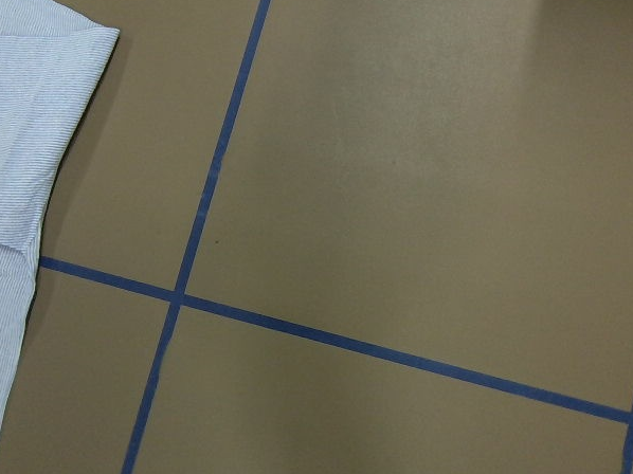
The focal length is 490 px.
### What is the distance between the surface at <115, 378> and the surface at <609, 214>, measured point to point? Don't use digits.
Forty-five centimetres.

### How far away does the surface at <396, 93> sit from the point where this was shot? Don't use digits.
Forty-five centimetres.

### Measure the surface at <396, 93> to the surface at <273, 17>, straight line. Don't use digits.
Fourteen centimetres.

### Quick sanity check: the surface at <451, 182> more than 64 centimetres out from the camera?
Nope.

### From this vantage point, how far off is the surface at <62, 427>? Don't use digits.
Forty-three centimetres.

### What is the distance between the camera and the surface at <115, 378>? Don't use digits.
Forty-three centimetres.

